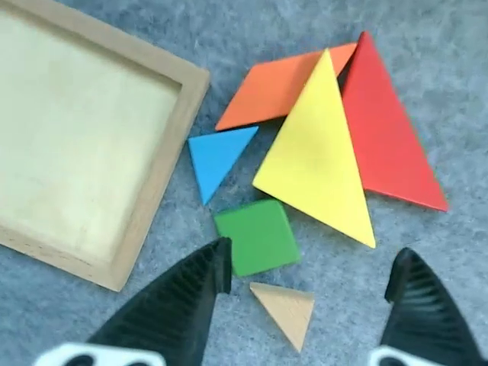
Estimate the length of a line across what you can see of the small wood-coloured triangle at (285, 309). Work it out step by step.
Actual span ≈ 2.3 cm
Endpoints: (273, 319), (307, 293)
Span in the image = √((307 - 273)² + (319 - 293)²) = 43 px
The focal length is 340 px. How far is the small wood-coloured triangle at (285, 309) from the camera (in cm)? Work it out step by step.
Depth = focal length · actual span / span in the image = 340 · 2.3 / 43 = 18.2 cm
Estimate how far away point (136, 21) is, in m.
0.160
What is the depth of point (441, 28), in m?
0.160
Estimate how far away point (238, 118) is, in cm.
16.1
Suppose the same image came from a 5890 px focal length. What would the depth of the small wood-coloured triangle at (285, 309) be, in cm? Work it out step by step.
Depth = focal length · actual span / span in the image = 5890 · 2.3 / 43 = 315.0 cm
